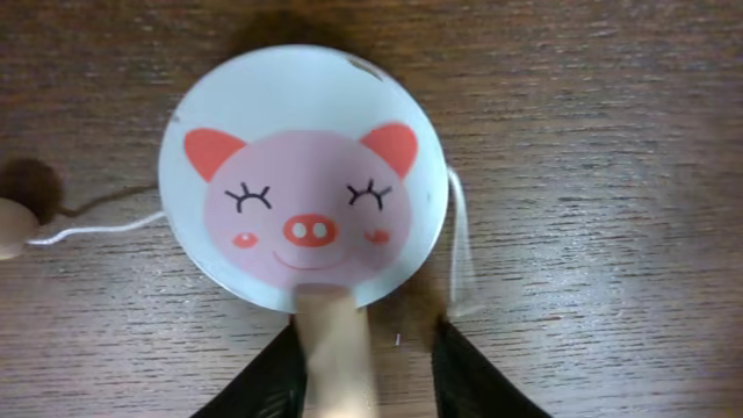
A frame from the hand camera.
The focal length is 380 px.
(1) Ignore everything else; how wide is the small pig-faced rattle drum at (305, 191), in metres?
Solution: Roughly 0.054 metres.
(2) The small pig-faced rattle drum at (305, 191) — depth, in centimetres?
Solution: Its depth is about 7.1 centimetres.
